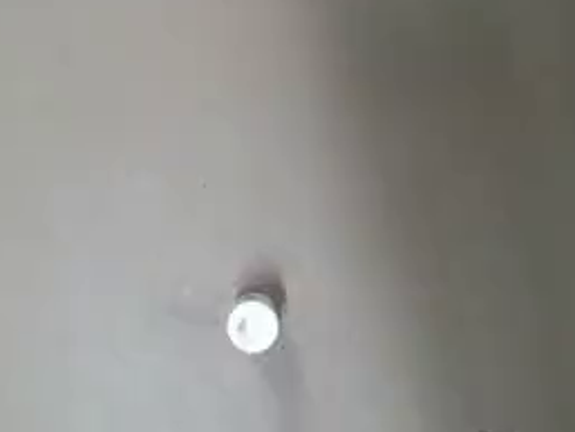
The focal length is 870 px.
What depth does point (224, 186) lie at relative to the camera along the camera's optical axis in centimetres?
61.6

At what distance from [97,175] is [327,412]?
23.5 centimetres

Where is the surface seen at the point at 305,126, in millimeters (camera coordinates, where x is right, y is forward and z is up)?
(13, 614, 64)

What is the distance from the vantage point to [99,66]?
607 millimetres

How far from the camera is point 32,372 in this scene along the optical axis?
0.622 m

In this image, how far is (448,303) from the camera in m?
0.626

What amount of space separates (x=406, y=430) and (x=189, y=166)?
0.244 meters

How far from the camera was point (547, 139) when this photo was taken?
0.618m

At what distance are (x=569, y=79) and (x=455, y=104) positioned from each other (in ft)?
0.274

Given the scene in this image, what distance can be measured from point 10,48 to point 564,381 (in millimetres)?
461

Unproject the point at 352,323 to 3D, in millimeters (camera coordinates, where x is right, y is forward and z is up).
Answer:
(46, 625, -76)

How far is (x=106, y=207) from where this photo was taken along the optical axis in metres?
0.615

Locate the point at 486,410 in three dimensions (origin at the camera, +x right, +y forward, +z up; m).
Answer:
(0.142, 0.632, -0.139)

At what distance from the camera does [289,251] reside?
2.036ft

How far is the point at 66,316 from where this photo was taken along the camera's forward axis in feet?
2.032

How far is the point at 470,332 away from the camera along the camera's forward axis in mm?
628

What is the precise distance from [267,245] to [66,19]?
214 millimetres

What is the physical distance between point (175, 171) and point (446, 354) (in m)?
0.233
